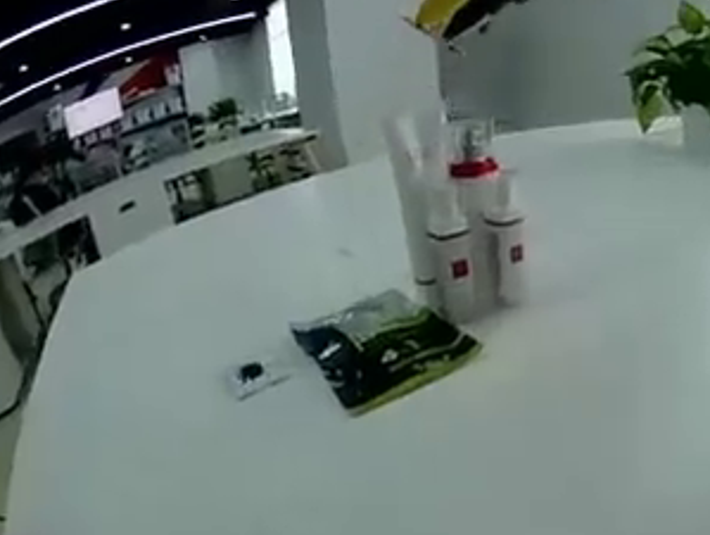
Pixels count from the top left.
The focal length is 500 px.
Input: Is point [392, 208] nearer to the point the photo was taken from than point [105, 115]? Yes or no?
Output: yes
Input: Need depth of point [563, 257] from the camera. (Unit: centimetres)
Output: 50.5
Input: distance from camera to point [302, 405]? (Unit: centimetres)
Output: 35.4
Input: Quick one: depth of point [93, 162]? (Unit: centimetres)
Output: 443.7
